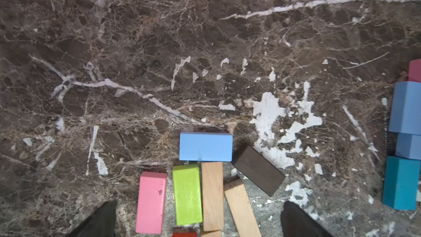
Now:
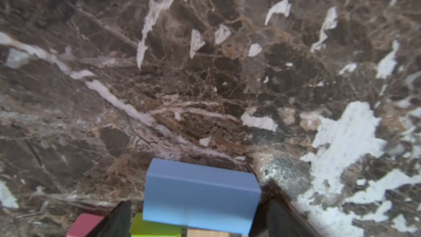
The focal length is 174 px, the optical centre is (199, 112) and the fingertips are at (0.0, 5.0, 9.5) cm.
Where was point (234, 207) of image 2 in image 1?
[222, 148]
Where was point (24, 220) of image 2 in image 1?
[110, 182]
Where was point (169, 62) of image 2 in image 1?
[185, 86]
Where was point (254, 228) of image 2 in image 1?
[234, 159]
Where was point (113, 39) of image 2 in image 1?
[161, 79]
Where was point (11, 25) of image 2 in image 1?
[119, 79]
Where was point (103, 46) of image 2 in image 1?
[157, 83]
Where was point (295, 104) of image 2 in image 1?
[240, 97]
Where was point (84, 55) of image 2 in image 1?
[149, 87]
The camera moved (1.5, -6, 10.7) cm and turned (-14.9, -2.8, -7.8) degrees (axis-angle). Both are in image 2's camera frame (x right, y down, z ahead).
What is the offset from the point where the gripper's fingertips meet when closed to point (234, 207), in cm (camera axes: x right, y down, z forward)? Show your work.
In image 1: (222, 148)
Lens distortion: small
Corrected for the turn = (222, 148) rotated by (14.9, 2.8, 7.8) degrees = (228, 106)
Shift in y = 106 − 207 = -101 px
Pixels from centre = 106 − 112 = -6 px
Depth = (focal length × move down − pixels from centre × move ahead) / shift = (174 × (-6) − (-6) × 10.7) / (-101) = (-1044 − (-64.2)) / (-101) = -979.8 / (-101) = 9.7 cm
Right of the camera ≈ 2.0 cm
Down from the camera ≈ 4.9 cm
From the fingertips = (right, down, depth) − fingertips = (2.0, 4.9, 9.7) − (0.0, 5.0, 9.5) = (2.0, -0.1, 0.2) cm
Is that point where the fingertips would close? yes
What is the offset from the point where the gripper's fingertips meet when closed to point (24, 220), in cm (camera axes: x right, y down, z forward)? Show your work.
In image 1: (110, 182)
Lens distortion: small
Corrected for the turn = (110, 182) rotated by (14.9, 2.8, 7.8) degrees = (120, 122)
Shift in y = 122 − 220 = -98 px
Pixels from centre = 122 − 112 = 10 px
Depth = (focal length × move down − pixels from centre × move ahead) / shift = (174 × (-6) − 10 × 10.7) / (-98) = (-1044 − 107) / (-98) = -1151 / (-98) = 11.7 cm
Right of the camera ≈ -11.8 cm
Down from the camera ≈ 6.8 cm
From the fingertips = (right, down, depth) − fingertips = (-11.8, 6.8, 11.7) − (0.0, 5.0, 9.5) = (-11.8, 1.8, 2.2) cm
Is that point where the fingertips would close? no
